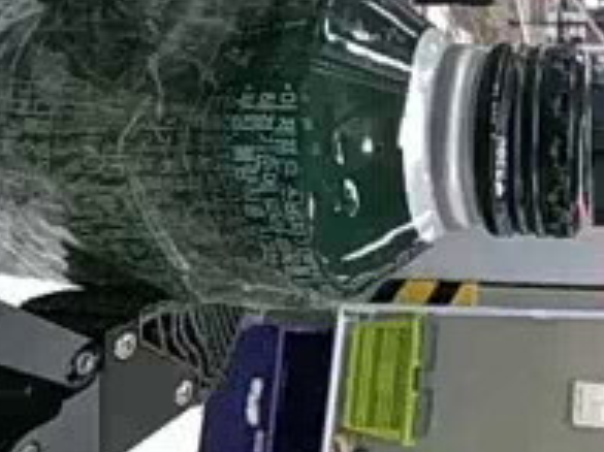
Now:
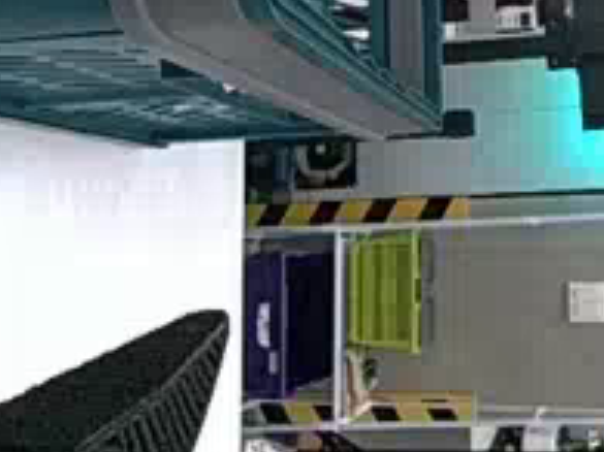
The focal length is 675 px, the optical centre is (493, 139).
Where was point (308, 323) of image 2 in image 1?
[300, 404]
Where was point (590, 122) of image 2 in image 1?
[600, 218]
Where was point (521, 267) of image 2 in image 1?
[527, 363]
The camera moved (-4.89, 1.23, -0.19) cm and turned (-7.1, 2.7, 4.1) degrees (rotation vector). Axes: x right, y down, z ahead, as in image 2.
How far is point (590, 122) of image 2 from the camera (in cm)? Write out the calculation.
Same point in image 1: (600, 218)
Lens distortion: small
Corrected for the turn = (600, 218) rotated by (7.1, -2.7, -4.1) degrees = (569, 127)
Disparity in x = 569 − 590 = -21 px
Pixels from centre = 569 − 493 = 76 px
Depth = (focal length × move right − pixels from centre × move ahead) ÷ disparity = (675 × (-4.89) − 76 × (-0.19)) ÷ (-21) = (-3300.75 − (-14.44)) ÷ (-21) = -3286.31 ÷ (-21) = 156.5 cm
